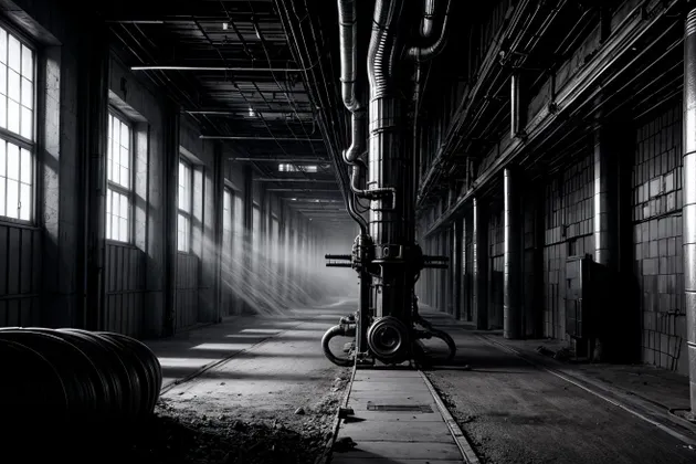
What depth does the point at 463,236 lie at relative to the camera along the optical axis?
24.9m

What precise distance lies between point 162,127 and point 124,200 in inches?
107

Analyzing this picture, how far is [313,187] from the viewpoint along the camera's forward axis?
32645 mm

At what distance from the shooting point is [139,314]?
15.5 metres

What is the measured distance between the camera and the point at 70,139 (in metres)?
10.9

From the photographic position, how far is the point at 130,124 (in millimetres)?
15365

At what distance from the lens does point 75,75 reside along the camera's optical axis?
11.2 metres

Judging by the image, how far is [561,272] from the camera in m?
15.7

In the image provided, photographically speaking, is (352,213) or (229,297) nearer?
(352,213)

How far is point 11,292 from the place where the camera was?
375 inches

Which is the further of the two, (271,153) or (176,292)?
(271,153)

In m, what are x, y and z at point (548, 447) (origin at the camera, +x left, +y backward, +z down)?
(-1.80, -5.61, 1.94)

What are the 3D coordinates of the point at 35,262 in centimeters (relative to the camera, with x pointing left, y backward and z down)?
(511, -1031, 50)

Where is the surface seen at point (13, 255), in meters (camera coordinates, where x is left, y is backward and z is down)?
(5.10, -9.61, 0.36)

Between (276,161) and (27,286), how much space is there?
52.5 ft

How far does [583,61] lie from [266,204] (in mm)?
25234

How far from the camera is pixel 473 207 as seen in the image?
2163 cm

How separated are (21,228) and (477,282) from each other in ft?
46.9

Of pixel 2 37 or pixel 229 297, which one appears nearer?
pixel 2 37

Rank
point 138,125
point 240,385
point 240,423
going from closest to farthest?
point 240,423, point 240,385, point 138,125

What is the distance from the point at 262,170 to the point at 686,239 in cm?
2289

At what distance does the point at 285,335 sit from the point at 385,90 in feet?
29.4

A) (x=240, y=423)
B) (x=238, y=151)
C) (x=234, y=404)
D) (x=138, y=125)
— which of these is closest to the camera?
(x=240, y=423)
